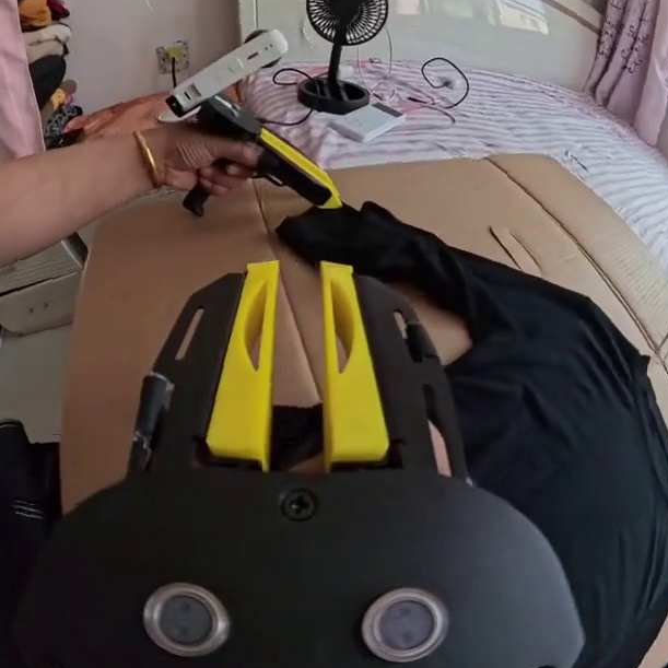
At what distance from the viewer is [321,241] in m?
0.362

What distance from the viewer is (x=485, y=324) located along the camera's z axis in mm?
338

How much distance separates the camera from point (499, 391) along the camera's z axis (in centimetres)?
29.0

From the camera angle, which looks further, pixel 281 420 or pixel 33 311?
pixel 33 311

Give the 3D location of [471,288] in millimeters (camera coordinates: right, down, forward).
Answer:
(164, -49, 345)

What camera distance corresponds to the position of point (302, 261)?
371 millimetres

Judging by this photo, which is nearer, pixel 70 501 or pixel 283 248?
pixel 70 501

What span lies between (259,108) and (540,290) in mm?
753

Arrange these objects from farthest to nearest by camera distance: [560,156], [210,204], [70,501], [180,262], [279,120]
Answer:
[560,156]
[279,120]
[210,204]
[180,262]
[70,501]

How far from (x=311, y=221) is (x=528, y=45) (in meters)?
1.624

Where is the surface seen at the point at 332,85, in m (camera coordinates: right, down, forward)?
(0.012, -0.643, 0.634)

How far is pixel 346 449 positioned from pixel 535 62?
6.288 ft

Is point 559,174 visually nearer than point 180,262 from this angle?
No

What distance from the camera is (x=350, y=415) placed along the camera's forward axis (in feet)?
0.235

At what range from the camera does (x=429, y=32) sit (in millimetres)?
760

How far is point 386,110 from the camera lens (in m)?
0.619

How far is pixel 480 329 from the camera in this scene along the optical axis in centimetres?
33.8

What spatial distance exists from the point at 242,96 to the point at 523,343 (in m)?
0.957

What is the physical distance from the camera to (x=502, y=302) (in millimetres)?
360

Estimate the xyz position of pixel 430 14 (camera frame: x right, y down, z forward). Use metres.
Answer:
(0.408, -1.134, 0.700)

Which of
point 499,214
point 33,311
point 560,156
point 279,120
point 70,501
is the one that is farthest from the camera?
point 33,311

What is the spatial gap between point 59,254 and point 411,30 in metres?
1.450

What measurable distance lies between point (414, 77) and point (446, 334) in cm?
97.1
